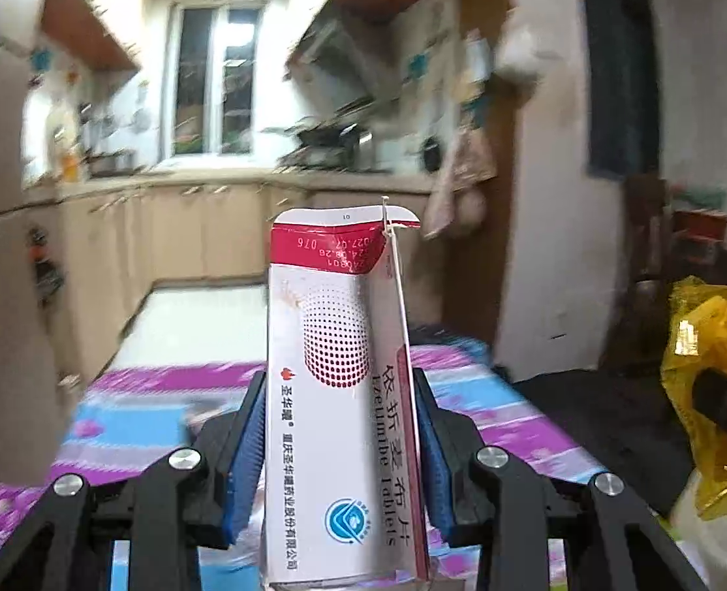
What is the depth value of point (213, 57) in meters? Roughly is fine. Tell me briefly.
Depth: 2.6m.
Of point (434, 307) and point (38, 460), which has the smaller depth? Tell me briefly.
Point (38, 460) is closer.
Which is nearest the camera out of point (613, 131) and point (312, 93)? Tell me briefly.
Point (613, 131) is nearer.
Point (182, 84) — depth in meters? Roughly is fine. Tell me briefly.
I'd say 2.6m.
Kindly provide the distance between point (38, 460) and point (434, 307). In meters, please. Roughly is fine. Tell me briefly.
Looks like 1.4m.
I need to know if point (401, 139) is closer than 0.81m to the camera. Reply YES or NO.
NO.
